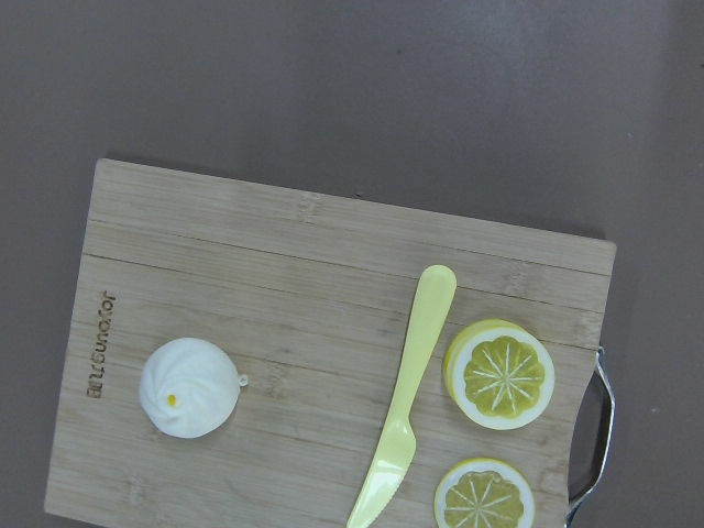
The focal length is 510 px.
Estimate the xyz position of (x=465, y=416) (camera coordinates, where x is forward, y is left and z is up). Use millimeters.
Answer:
(309, -68, -94)

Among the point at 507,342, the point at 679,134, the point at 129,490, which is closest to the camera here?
the point at 507,342

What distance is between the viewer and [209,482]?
1.070 feet

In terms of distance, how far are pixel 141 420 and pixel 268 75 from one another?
241 mm

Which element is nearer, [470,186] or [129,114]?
[470,186]

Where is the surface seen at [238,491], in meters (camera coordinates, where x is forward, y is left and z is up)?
(0.324, 0.073, -0.146)

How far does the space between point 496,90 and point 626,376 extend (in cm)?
19.6

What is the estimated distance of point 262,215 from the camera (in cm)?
32.3

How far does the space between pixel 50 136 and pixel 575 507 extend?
0.421 metres

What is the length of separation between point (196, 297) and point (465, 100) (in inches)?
8.40

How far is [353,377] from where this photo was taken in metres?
0.316

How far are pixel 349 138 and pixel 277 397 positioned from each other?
0.567 feet

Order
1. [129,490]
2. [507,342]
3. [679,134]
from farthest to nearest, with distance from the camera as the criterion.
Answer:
[129,490] > [679,134] > [507,342]

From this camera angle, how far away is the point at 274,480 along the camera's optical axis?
32.2 cm

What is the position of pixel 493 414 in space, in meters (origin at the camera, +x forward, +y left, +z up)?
(0.292, -0.080, -0.087)

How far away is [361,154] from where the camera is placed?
1.084ft

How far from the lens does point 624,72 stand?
314 millimetres

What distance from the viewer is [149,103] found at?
13.55 inches

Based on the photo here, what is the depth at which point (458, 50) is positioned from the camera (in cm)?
32.4

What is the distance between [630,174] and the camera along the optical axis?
31.4 cm

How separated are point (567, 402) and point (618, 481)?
66 mm

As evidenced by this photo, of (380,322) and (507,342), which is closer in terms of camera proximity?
(507,342)

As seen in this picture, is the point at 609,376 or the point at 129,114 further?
the point at 129,114
